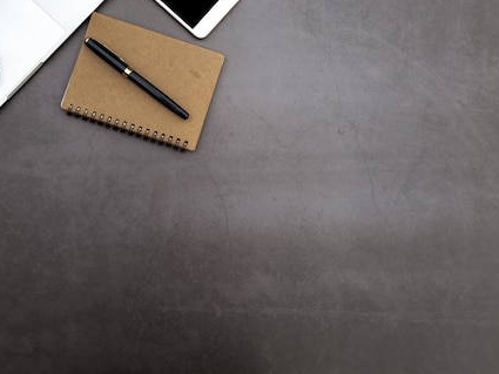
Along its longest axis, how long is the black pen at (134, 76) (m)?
0.132 meters.
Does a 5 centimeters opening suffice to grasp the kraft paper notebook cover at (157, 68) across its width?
No.
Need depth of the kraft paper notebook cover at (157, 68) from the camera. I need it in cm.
102.1 centimeters.
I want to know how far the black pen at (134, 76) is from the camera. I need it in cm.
100.7 centimeters.
